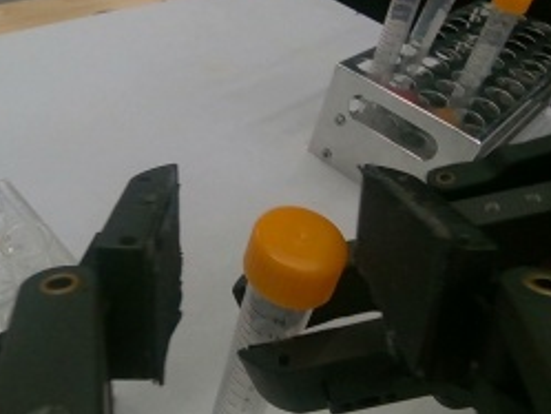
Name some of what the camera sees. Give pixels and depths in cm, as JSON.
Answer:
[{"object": "orange cap", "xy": [293, 253], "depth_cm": 10.5}]

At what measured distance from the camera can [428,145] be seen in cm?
31.0

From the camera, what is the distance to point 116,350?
0.079 m

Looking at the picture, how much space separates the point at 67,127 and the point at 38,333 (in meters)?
0.303

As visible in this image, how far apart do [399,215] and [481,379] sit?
0.091ft

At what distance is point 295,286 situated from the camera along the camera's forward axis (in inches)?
4.16

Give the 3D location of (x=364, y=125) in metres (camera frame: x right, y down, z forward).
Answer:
(0.058, -0.055, 0.328)

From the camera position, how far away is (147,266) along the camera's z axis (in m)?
0.075

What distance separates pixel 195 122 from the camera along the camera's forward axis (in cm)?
36.3

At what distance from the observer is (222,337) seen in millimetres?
242

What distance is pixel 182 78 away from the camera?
403mm

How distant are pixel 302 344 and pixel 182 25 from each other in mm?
426

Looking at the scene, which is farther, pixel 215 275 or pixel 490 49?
pixel 490 49

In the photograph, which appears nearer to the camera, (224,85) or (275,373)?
(275,373)

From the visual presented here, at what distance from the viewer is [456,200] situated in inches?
5.78

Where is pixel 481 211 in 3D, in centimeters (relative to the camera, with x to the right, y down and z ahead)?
(5.5, 0.1, 13.7)

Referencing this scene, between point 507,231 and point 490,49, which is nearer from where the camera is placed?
point 507,231

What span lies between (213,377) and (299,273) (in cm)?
14.4
